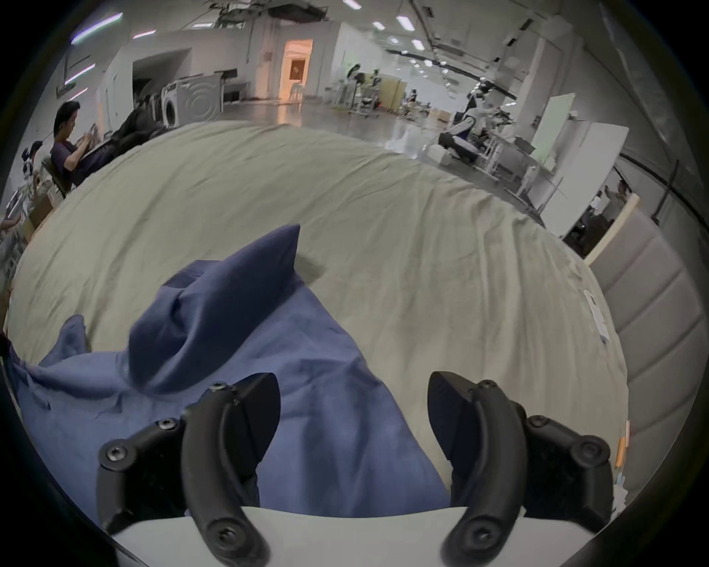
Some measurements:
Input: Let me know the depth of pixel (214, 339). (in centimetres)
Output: 13.8cm
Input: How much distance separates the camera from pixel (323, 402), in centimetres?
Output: 13.3cm
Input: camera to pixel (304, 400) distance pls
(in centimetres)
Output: 13.3cm
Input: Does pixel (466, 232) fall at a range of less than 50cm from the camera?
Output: Yes
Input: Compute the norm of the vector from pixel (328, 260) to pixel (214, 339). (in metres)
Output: 0.135m
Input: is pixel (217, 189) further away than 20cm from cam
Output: Yes
